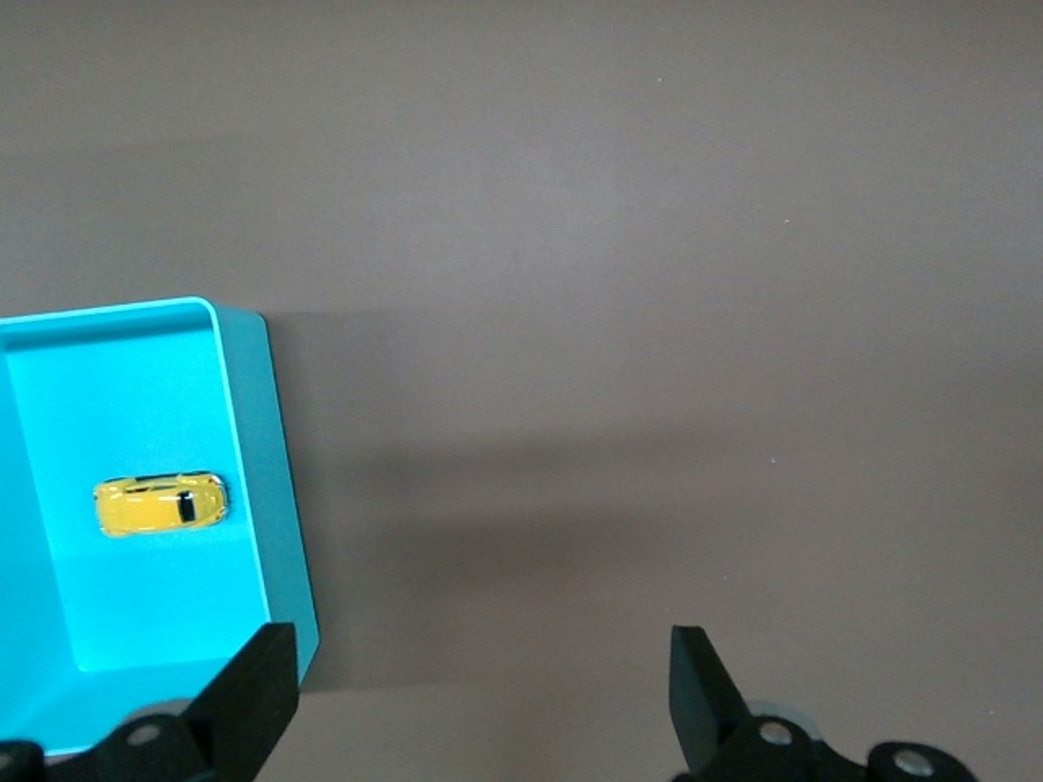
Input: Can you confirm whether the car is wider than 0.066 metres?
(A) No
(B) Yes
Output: (A) No
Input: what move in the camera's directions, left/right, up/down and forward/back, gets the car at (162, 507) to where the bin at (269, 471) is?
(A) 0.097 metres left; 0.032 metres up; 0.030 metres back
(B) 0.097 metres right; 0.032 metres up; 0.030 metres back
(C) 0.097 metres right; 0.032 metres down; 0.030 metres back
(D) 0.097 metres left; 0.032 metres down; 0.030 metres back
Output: (B) 0.097 metres right; 0.032 metres up; 0.030 metres back
